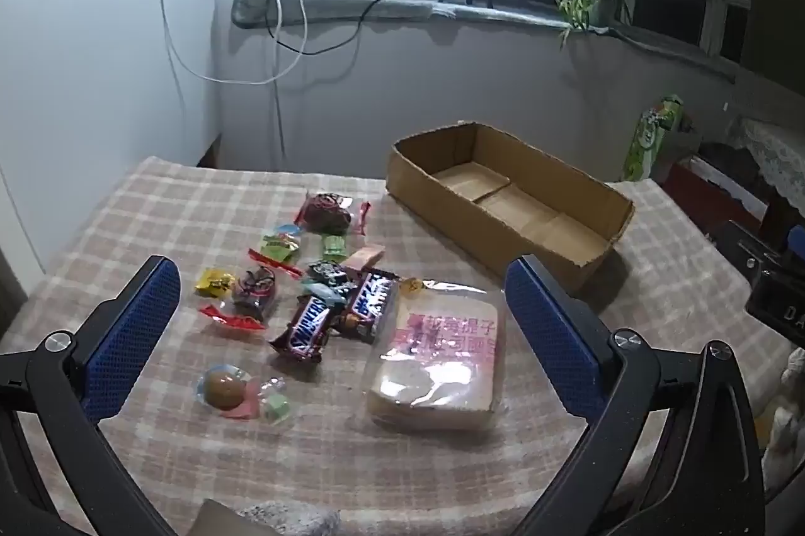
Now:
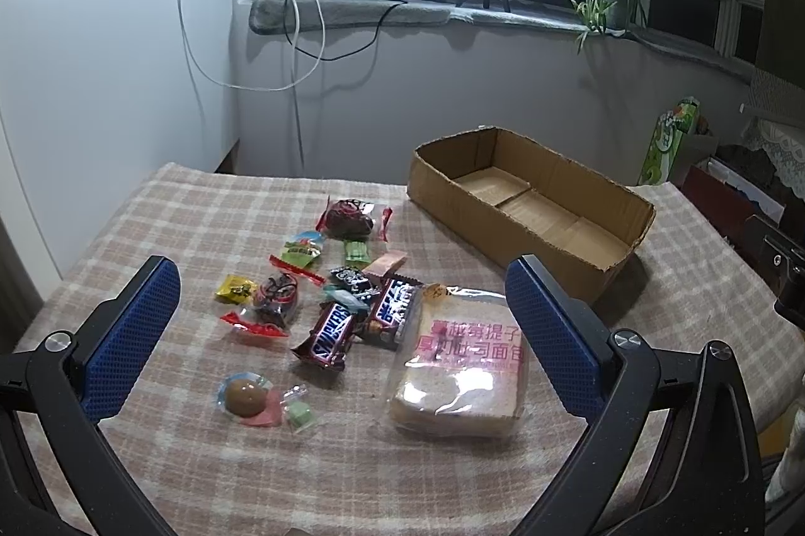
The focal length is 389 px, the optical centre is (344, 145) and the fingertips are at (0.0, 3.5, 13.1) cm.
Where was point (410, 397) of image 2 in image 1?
[386, 390]
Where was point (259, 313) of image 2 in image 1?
[238, 306]
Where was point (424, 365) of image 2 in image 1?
[400, 358]
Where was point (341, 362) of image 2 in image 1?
[318, 355]
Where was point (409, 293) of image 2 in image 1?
[386, 287]
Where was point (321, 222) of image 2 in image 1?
[300, 216]
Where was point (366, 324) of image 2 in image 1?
[343, 317]
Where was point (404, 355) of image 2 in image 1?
[380, 348]
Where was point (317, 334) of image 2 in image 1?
[295, 327]
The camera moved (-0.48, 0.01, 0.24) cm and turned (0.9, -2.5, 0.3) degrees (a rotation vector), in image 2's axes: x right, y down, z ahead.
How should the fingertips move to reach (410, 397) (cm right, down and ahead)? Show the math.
Match in image 1: (386, 390)
Lens distortion: too large to triangulate
Estimated depth ~ 19.9 cm
Right of the camera ~ 4.0 cm
Down from the camera ~ 15.4 cm
Offset = (right, down, depth) - fingertips = (4.0, 15.4, 19.9) - (0.0, 3.5, 13.1) = (4.0, 11.9, 6.8) cm
Between the fingers? no
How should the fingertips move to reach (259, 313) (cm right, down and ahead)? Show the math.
Match in image 1: (238, 306)
Lens distortion: too large to triangulate
Estimated depth ~ 28.2 cm
Right of the camera ~ -6.7 cm
Down from the camera ~ 13.3 cm
Offset = (right, down, depth) - fingertips = (-6.7, 13.3, 28.2) - (0.0, 3.5, 13.1) = (-6.7, 9.8, 15.1) cm
Between the fingers? no
